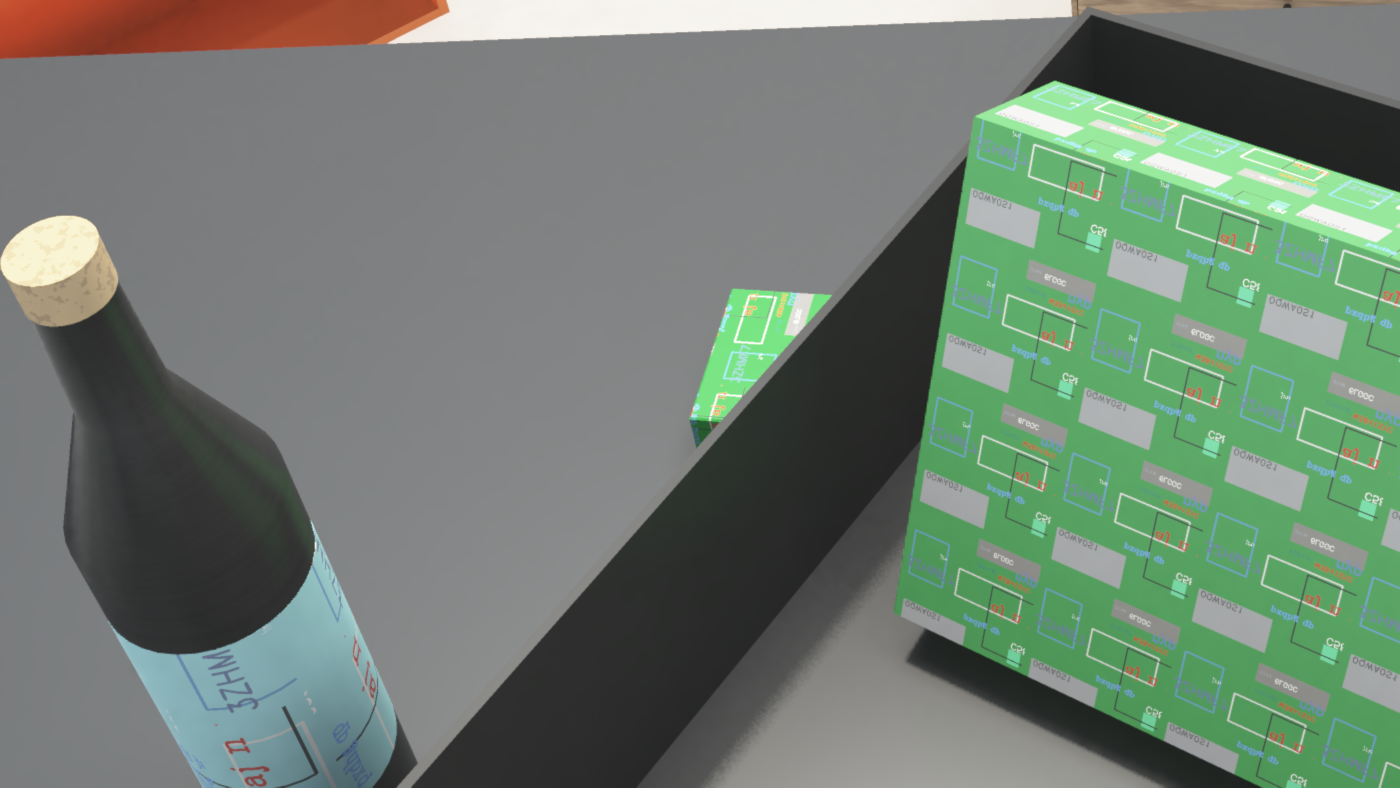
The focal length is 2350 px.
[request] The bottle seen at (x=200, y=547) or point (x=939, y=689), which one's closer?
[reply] the bottle seen at (x=200, y=547)
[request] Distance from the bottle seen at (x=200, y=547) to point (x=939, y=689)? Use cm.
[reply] 29.9 centimetres
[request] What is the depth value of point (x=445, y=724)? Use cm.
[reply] 93.4 centimetres
